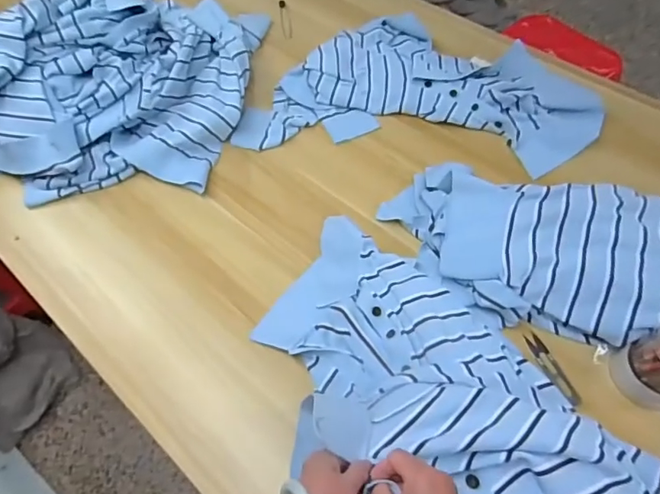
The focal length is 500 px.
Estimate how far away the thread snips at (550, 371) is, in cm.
67.4
